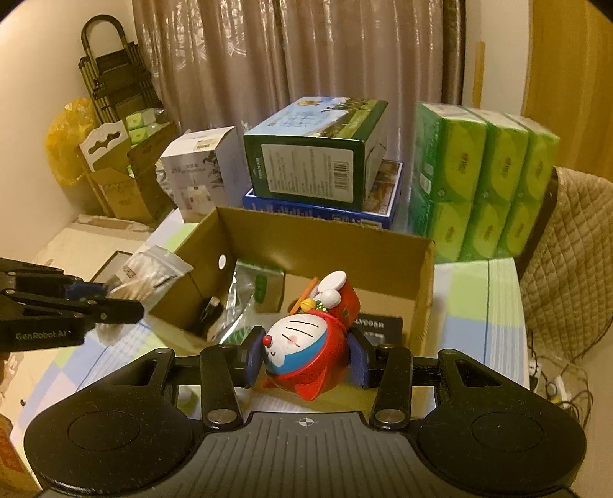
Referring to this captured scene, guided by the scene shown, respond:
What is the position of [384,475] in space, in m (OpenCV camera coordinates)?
(0.014, 0.037, 0.040)

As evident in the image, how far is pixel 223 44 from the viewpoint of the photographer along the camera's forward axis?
1.160 metres

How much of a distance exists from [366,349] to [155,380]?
0.075 m

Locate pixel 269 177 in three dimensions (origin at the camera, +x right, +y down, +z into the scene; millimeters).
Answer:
(-61, -150, 470)

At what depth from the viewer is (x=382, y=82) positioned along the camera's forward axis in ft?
3.622

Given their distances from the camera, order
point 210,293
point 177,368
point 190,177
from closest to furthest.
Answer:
point 177,368
point 210,293
point 190,177

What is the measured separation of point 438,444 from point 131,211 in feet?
4.677

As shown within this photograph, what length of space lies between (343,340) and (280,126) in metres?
0.414

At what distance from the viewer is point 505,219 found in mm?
406

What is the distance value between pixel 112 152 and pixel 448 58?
5.303 feet

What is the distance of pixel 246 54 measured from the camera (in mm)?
1174

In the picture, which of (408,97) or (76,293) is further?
(408,97)

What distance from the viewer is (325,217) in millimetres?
482

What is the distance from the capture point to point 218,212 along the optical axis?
0.439m

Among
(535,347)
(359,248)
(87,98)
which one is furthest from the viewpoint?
(87,98)

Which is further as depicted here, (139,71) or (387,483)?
(139,71)

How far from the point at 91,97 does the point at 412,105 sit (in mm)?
1751

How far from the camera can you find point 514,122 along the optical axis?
0.319 m

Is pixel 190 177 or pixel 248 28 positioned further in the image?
pixel 248 28

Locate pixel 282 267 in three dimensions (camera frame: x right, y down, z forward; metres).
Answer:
(-0.040, 0.004, 0.485)

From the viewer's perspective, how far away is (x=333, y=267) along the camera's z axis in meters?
0.441

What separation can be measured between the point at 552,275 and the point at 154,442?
722mm

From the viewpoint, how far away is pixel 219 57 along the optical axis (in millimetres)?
1229
